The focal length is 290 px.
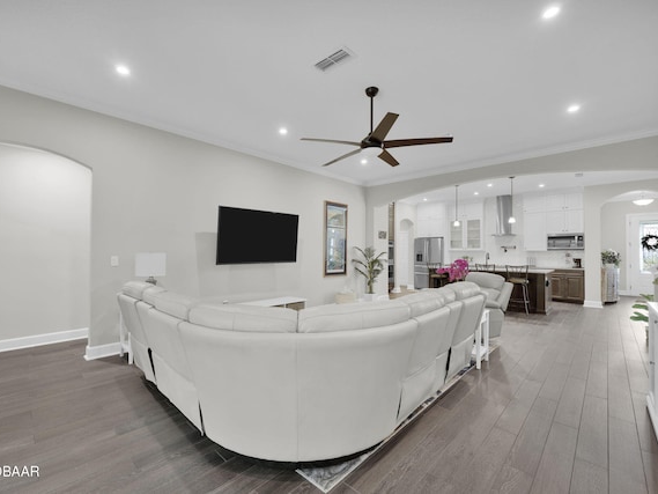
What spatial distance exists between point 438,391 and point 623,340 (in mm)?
3686

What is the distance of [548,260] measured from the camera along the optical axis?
27.4ft

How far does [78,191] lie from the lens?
4208 millimetres

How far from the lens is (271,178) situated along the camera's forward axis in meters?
5.14

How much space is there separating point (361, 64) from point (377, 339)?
240cm

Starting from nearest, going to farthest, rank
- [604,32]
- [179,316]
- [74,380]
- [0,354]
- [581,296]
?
1. [179,316]
2. [604,32]
3. [74,380]
4. [0,354]
5. [581,296]

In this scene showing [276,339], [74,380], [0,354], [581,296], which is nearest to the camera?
[276,339]

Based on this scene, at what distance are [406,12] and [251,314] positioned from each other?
2.30 metres

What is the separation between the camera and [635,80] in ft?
9.81

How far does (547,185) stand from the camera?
24.9ft

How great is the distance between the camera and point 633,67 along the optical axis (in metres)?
2.78

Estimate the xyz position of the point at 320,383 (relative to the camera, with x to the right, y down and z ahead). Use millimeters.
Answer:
(-47, 719, 1532)

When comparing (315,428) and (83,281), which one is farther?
(83,281)

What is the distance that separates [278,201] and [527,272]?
5.51 metres

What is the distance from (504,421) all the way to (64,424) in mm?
3327

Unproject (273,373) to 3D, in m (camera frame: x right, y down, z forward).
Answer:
(-0.29, 0.66, 1.50)

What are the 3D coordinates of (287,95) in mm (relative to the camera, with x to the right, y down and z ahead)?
(-464, -1662, 3170)

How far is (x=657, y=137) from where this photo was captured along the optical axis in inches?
159

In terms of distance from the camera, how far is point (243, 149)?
470cm

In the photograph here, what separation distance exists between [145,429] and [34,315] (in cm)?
319

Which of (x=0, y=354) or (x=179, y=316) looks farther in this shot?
(x=0, y=354)

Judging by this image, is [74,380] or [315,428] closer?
[315,428]

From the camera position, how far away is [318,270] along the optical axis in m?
5.95
